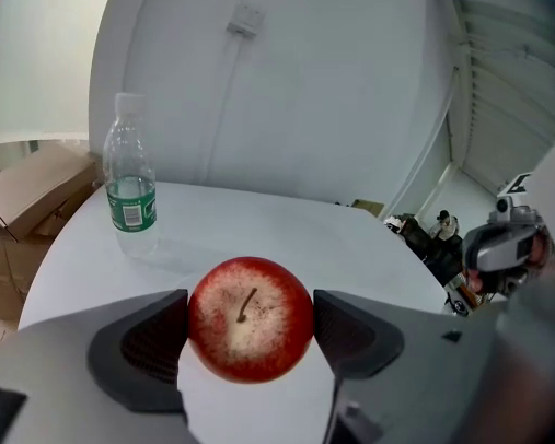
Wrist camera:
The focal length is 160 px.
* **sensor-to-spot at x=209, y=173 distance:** 50.7 centimetres
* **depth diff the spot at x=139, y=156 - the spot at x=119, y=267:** -4.3 centimetres
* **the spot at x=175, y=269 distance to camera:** 22.6 centimetres
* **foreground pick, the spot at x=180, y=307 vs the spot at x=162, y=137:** the spot at x=180, y=307
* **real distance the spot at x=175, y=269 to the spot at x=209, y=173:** 37.7 centimetres
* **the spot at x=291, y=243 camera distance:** 39.9 centimetres
